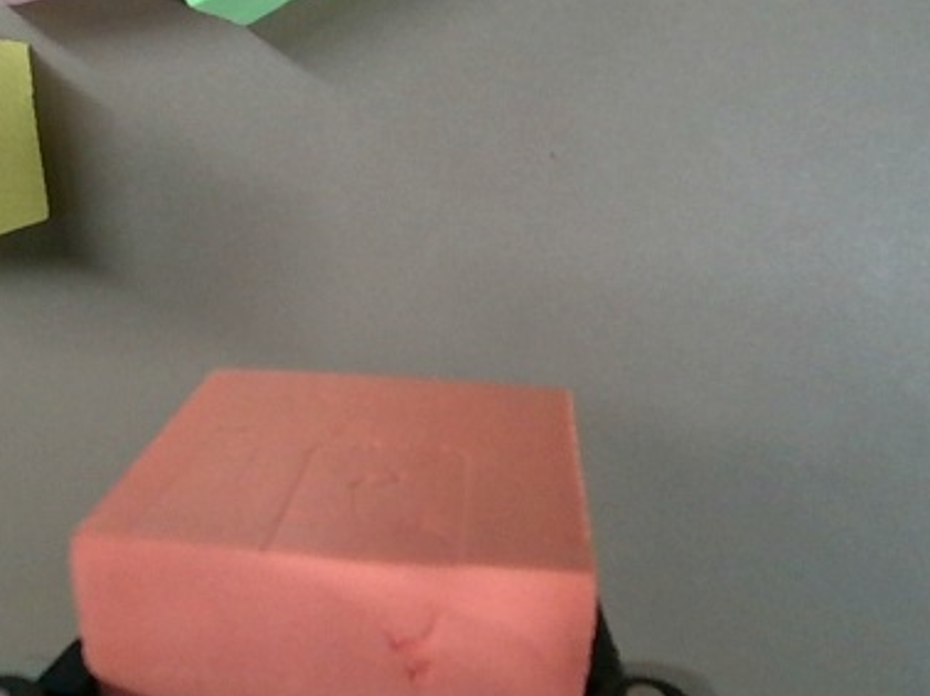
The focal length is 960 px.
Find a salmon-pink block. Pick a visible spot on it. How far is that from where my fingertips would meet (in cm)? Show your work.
Where the fingertips would meet: at (363, 636), depth ≈ 16.4 cm
Salmon-pink block: at (335, 579), depth ≈ 10.9 cm
Forward = object depth − fingertip depth = 10.9 − 16.4 = -5.5 cm
Right of the fingertips ≈ 0.0 cm
Down from the fingertips ≈ -2.7 cm
Distance = √(forward² + right² + down²) = √((-5.5)² + 0.0² + (-2.7)²) = 6.1 cm
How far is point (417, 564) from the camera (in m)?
0.108
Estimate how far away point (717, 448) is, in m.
0.340
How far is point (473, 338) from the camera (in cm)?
33.5
